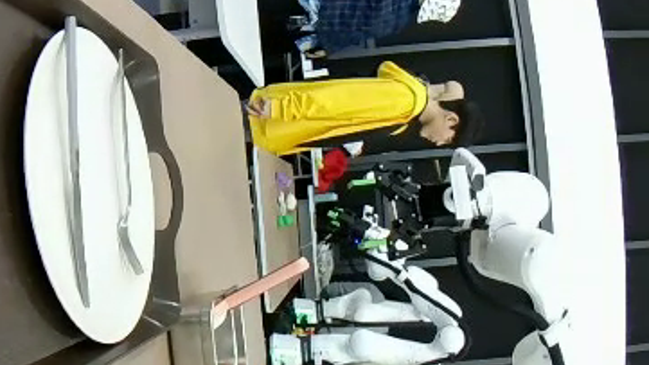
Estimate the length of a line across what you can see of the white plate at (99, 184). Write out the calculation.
Real size ≈ 25.0 cm
Edges: (81, 29), (96, 340)
Size in the image = √((96 − 81)² + (340 − 29)²) = 311 px
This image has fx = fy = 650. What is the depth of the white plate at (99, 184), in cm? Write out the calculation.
Depth = focal length × real size ÷ size in the image = 650 × 25.0 ÷ 311 = 52.3 cm
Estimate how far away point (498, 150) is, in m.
4.645
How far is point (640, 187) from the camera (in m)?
4.151
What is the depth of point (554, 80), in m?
4.252
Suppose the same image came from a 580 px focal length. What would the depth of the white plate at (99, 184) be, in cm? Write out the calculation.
Depth = focal length × real size ÷ size in the image = 580 × 25.0 ÷ 311 = 46.6 cm
